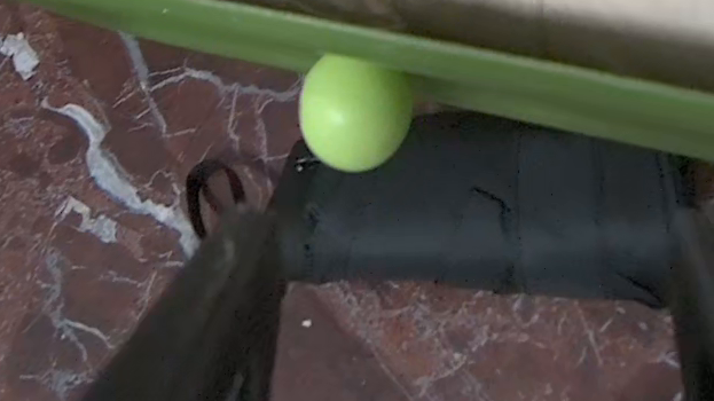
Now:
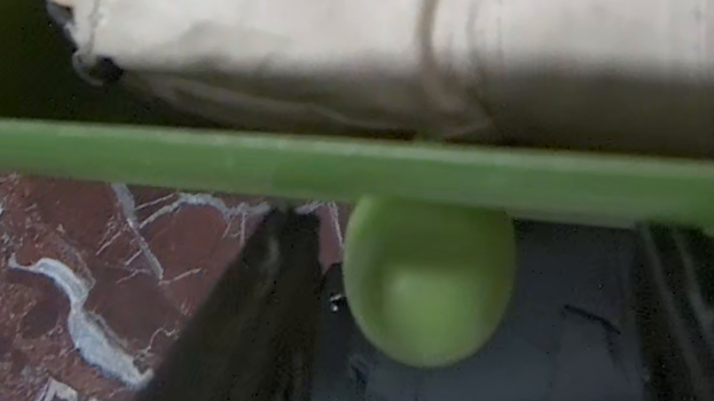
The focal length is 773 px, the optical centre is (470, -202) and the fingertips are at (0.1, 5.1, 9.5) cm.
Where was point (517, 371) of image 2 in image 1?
[430, 228]
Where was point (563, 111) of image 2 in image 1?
[449, 24]
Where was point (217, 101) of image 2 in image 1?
out of view
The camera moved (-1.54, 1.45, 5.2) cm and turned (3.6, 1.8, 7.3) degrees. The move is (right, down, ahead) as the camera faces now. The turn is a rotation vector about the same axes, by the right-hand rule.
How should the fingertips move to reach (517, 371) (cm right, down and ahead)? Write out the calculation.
In image 1: (430, 228)
Lens distortion: small
With the camera's turn undone = (430, 228) rotated by (-3.6, -1.8, -7.3) degrees = (464, 298)
Shift in y = 298 - 371 = -73 px
Pixels from centre = 298 - (-202) = 500 px
Depth = (focal length · move down - pixels from centre · move ahead) / shift = (773 · 1.45 - 500 · 5.2) / (-73) = (1120.85 - 2600) / (-73) = -1479.15 / (-73) = 20.3 cm
Right of the camera ≈ 1.2 cm
Down from the camera ≈ 14.1 cm
From the fingertips = (right, down, depth) - fingertips = (1.2, 14.1, 20.3) - (0.1, 5.1, 9.5) = (1.1, 9.0, 10.8) cm
Between the fingers? no
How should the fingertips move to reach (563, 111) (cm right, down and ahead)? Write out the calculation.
In image 1: (449, 24)
Lens distortion: small
With the camera's turn undone = (449, 24) rotated by (-3.6, -1.8, -7.3) degrees = (457, 80)
Shift in x = 457 - 563 = -106 px
Pixels from centre = 457 - 470 = -13 px
Depth = (focal length · move right - pixels from centre · move ahead) / shift = (773 · (-1.54) - (-13) · 5.2) / (-106) = (-1190.42 - (-67.6)) / (-106) = -1122.82 / (-106) = 10.6 cm
Right of the camera ≈ 1.3 cm
Down from the camera ≈ 4.0 cm
From the fingertips = (right, down, depth) - fingertips = (1.3, 4.0, 10.6) - (0.1, 5.1, 9.5) = (1.2, -1.1, 1.1) cm
Between the fingers? maybe
